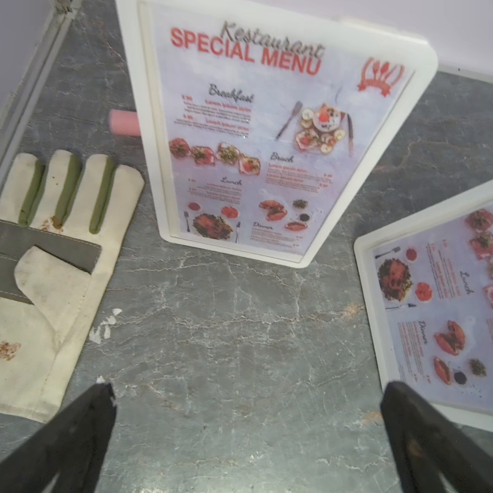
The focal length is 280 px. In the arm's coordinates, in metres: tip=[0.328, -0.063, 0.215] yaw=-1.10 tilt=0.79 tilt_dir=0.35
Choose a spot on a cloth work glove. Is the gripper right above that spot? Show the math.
Cloth work glove: pixel (36, 277)
Spot straight below the gripper: (218, 359)
Gap right in the picture ≈ -0.190 m
Gap up in the picture ≈ 0.076 m
Picture right, in the arm's axes = (cos(yaw), sin(yaw)) = (cos(-1.10), sin(-1.10)) = (0.454, -0.891)
Picture up, in the arm's axes = (-sin(yaw), cos(yaw)) = (0.891, 0.454)
Move = gap right × picture right + gap up × picture up = -0.190 × (0.454, -0.891) + 0.076 × (0.891, 0.454) = (-0.019, 0.204) m
New position = tip + move = (0.328, -0.063) + (-0.019, 0.204) = (0.309, 0.141) m
Distance to move = √((-0.019)² + 0.204²) = 0.205 m
Lined up (within 0.02 m)? 0.205 ≥ 0.02, so no
